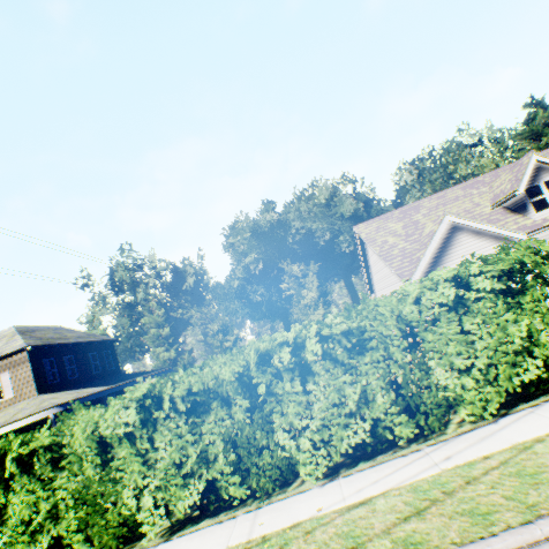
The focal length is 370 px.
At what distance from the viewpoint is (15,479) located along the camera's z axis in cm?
857

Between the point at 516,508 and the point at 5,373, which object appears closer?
the point at 516,508

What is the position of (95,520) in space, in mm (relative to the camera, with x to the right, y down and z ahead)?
(-3970, 5418, 8220)

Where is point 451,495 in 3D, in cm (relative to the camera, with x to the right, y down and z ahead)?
(263, 329, 575)

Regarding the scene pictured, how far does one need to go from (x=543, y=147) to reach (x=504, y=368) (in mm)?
72983

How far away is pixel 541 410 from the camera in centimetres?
739

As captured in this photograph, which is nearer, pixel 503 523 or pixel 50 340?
pixel 503 523

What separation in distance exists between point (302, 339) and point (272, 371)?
101 centimetres

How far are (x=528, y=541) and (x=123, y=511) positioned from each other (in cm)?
755

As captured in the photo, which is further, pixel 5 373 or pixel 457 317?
pixel 5 373

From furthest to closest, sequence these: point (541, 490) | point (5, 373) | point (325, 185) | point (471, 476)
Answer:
point (325, 185) → point (5, 373) → point (471, 476) → point (541, 490)

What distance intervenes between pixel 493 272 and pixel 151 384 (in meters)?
7.98

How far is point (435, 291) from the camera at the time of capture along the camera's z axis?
333 inches

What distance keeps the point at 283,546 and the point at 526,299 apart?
22.4 feet

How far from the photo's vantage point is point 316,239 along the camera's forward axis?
6326 centimetres

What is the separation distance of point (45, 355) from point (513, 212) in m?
28.6

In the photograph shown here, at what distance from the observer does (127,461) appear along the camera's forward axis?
857 centimetres

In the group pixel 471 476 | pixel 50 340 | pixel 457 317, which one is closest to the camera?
pixel 471 476

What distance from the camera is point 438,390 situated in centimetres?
820

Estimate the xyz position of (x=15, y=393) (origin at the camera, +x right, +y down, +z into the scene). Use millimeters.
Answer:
(-15454, 7083, 21735)

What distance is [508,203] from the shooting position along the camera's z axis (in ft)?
64.8

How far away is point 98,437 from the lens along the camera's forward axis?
335 inches

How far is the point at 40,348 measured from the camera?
23.1m
